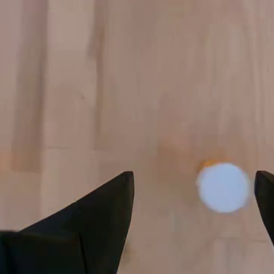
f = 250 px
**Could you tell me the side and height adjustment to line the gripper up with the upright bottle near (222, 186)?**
right: 1.7cm; down: 1.3cm

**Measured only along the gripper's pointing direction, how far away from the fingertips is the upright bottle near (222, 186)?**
1.5cm

